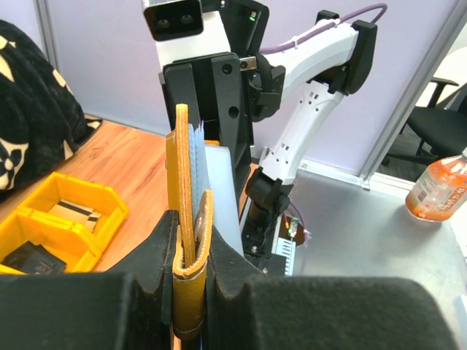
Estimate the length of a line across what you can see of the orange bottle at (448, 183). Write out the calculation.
True size ≈ 11.4 cm
Edges: (430, 165), (466, 201)
Apparent size = √((466 - 430)² + (201 - 165)²) = 51 px
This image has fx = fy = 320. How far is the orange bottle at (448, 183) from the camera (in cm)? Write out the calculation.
Depth = focal length · true size / apparent size = 320 · 11.4 / 51 = 71.5 cm
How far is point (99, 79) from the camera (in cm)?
101.9
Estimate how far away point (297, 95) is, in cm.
84.0
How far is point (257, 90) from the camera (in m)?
0.359
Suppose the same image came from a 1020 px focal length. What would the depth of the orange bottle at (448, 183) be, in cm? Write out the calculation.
Depth = focal length · true size / apparent size = 1020 · 11.4 / 51 = 228.0 cm
